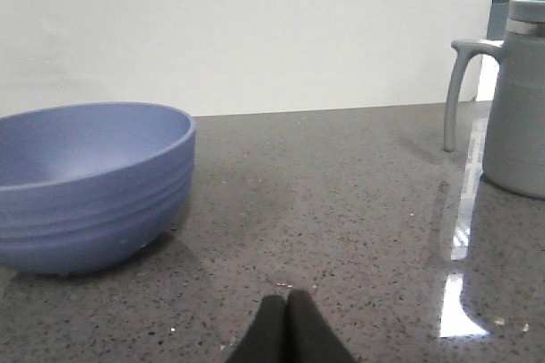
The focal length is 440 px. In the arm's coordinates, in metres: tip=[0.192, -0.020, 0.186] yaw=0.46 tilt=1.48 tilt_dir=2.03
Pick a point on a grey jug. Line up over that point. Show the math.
Grey jug: at (532, 99)
Spot straight below the gripper: below the image
Error right in the image: about 0.169 m
Error up in the image: about 0.206 m
Image right, in the arm's axes = (cos(yaw), sin(yaw)) = (cos(0.46), sin(0.46)) = (0.896, 0.444)
Image up, in the arm's axes = (-sin(yaw), cos(yaw)) = (-0.444, 0.896)
Move = error right * image right + error up * image up = 0.169 * (0.896, 0.444) + 0.206 * (-0.444, 0.896) = (0.060, 0.260) m
New position = tip + move = (0.192, -0.020) + (0.060, 0.260) = (0.252, 0.240) m
Distance to move = sqrt(0.060^2 + 0.260^2) = 0.267 m
Already lined up (within 0.02 m)? 0.267 >= 0.02, so no
